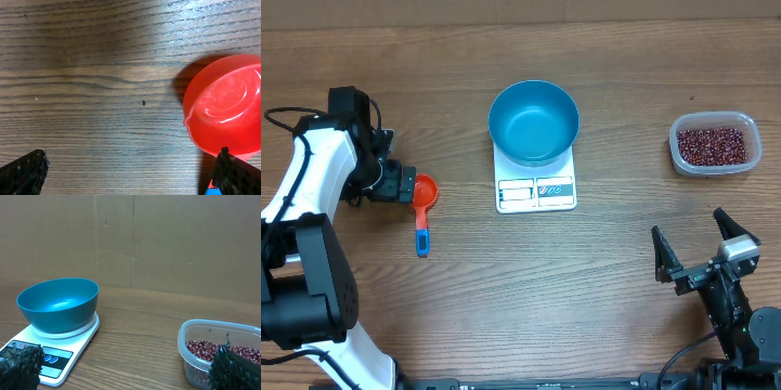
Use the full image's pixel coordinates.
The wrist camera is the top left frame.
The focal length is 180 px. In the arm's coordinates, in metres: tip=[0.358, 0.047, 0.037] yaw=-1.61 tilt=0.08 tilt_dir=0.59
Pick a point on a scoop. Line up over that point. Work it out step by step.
Scoop: at (246, 108)
Where the gripper would land: (134, 119)
Offset right in the image ≈ 0.079 m
Offset up in the image ≈ 0.014 m
Image right, in the arm's axes = (cos(yaw), sin(yaw)) = (cos(-1.61), sin(-1.61)) = (-0.039, -0.999)
Image up, in the arm's axes = (-sin(yaw), cos(yaw)) = (0.999, -0.039)
Move = offset right * image right + offset up * image up = 0.079 * (-0.039, -0.999) + 0.014 * (0.999, -0.039) = (0.011, -0.079) m
New position = tip + move = (0.358, 0.047) + (0.011, -0.079) = (0.369, -0.032) m
Distance to move = sqrt(0.011^2 + (-0.079)^2) = 0.080 m
Already lined up (within 0.02 m)? 0.080 >= 0.02, so no
